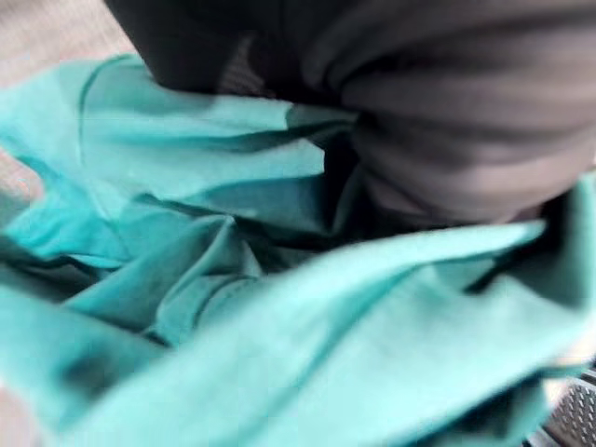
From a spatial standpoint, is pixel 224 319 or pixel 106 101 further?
pixel 106 101

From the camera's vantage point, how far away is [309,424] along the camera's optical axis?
0.191ft

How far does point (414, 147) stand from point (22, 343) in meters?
0.10

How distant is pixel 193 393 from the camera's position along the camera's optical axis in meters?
0.06

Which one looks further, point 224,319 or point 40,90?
point 40,90

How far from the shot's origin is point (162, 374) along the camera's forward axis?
6.1cm

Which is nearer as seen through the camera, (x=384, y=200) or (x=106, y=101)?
(x=384, y=200)

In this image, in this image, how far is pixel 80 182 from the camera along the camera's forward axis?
10.9cm

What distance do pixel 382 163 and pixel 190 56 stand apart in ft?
0.17

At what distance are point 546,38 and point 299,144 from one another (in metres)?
0.06

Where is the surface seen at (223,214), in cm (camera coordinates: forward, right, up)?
(9.4, -2.5, 0.9)

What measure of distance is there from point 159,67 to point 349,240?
0.07 meters

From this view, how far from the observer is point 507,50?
3.3 cm

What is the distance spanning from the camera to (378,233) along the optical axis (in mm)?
76

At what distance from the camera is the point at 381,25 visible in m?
0.04

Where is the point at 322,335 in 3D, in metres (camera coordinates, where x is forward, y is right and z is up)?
(0.064, 0.004, -0.020)

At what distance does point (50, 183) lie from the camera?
4.86 inches

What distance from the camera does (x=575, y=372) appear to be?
62 mm

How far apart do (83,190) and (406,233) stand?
0.12 m

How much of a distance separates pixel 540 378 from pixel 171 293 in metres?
0.10

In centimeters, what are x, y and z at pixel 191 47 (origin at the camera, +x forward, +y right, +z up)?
(6.7, -2.5, 4.5)
